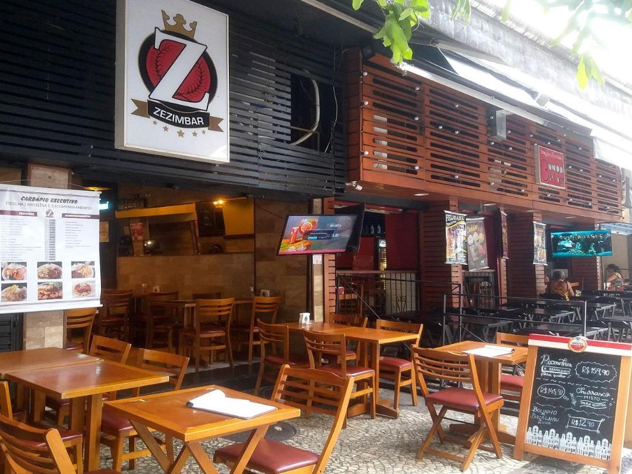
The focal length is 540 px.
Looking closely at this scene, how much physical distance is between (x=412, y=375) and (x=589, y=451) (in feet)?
5.69

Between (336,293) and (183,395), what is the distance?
4636 millimetres

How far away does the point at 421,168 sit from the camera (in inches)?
296

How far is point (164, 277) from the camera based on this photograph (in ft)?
31.8

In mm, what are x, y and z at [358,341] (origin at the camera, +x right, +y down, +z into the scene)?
(427, 1050, 5394)

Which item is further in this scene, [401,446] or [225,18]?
[225,18]

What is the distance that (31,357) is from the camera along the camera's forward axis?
3.76m

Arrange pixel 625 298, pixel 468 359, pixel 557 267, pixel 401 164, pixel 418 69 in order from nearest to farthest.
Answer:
pixel 468 359
pixel 418 69
pixel 401 164
pixel 625 298
pixel 557 267

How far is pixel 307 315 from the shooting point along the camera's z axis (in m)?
6.23

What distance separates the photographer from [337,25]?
6.25m

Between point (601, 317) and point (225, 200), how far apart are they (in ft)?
19.7

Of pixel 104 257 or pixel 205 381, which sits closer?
pixel 205 381

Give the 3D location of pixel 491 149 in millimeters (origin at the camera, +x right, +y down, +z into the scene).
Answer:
(2996, -1492, 9187)

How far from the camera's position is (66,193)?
467 cm

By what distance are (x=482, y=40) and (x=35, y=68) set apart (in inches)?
186

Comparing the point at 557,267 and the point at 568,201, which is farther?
the point at 557,267

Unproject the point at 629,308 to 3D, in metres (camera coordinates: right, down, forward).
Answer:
(5.87, 1.34, 10.14)

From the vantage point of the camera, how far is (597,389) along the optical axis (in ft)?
12.9

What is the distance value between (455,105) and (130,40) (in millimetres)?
5309

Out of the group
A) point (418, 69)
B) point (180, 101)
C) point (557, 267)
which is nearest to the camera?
point (180, 101)

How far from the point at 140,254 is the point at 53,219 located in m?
5.88

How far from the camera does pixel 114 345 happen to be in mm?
4127

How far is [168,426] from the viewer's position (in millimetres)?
2326
